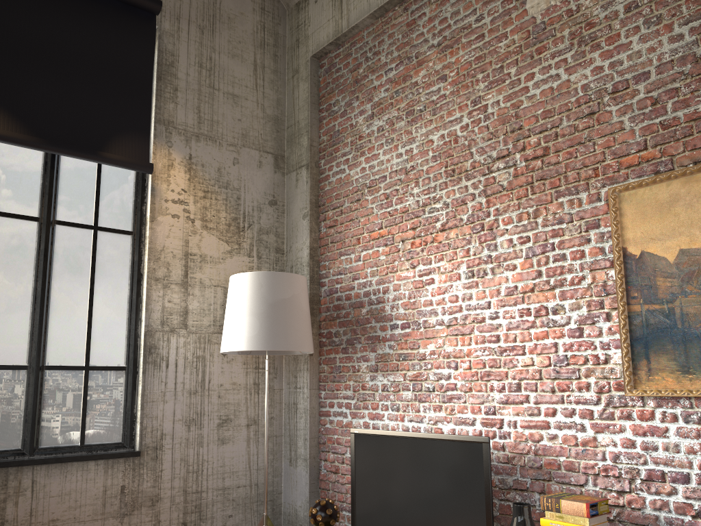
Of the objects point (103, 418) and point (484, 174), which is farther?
point (103, 418)

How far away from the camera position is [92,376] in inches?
173

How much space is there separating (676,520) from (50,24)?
16.3ft

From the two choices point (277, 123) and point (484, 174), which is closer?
point (484, 174)

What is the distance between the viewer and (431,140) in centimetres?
430

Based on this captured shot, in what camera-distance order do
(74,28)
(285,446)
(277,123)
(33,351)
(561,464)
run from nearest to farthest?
1. (561,464)
2. (33,351)
3. (74,28)
4. (285,446)
5. (277,123)

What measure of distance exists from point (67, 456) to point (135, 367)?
0.76 meters

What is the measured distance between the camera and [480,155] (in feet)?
12.9

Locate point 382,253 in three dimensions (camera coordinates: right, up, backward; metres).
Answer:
(0.24, 0.22, -4.58)

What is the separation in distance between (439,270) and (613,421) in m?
1.49

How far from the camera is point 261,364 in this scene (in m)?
5.16

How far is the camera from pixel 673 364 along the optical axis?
9.38 feet

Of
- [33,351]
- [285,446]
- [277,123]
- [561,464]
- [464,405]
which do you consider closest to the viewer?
[561,464]

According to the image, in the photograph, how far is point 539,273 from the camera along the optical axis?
3502 mm

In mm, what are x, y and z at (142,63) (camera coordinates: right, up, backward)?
(-1645, 1735, -4805)

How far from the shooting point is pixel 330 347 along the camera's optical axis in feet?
16.4

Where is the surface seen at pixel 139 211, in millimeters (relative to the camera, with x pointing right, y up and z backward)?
(-1649, 551, -4738)

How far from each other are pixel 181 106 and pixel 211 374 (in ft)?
7.26

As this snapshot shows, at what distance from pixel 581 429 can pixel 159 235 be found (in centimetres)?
331

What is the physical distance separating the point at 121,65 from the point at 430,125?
2.44m

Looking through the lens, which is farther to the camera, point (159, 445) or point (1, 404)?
point (159, 445)

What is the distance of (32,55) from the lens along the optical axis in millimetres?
4296

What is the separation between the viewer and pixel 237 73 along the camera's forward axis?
17.7ft
